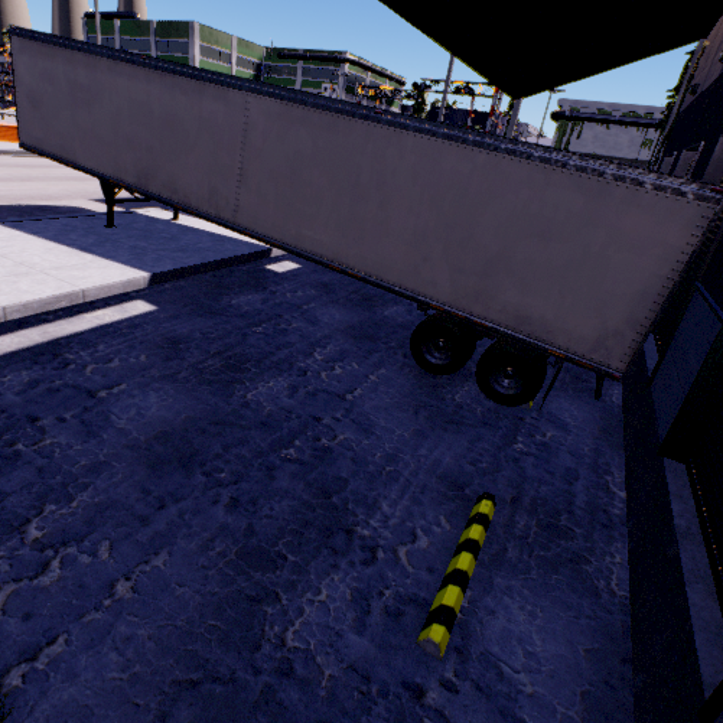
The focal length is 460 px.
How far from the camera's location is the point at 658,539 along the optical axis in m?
4.49

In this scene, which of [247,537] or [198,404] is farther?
[198,404]

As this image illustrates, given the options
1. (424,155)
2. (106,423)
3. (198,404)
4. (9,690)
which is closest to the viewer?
(9,690)

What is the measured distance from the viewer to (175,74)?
883cm

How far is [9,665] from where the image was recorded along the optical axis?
3232 mm

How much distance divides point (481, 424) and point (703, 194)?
4.21 meters

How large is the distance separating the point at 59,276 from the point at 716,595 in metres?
9.57

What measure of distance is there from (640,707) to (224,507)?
3.86 meters

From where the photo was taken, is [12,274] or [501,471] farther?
[12,274]

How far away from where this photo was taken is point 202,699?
133 inches

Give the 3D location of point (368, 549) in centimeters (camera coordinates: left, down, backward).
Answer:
(-6, 193, -488)

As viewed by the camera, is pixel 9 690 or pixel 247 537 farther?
pixel 247 537

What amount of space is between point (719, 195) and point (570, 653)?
219 inches

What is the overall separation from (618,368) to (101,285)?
8547mm

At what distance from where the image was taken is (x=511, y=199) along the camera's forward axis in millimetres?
6989

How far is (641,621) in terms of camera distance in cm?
422

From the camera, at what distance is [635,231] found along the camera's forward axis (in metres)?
6.47

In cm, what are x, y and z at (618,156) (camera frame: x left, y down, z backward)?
(-3158, -2543, -5812)

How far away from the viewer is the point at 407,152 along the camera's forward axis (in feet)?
24.3

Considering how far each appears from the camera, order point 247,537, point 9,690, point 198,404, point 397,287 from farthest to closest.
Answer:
point 397,287 > point 198,404 > point 247,537 > point 9,690

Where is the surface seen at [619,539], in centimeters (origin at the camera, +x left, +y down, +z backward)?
(-311, 214, -590)

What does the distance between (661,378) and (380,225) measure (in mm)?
4768

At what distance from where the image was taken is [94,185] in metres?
18.3
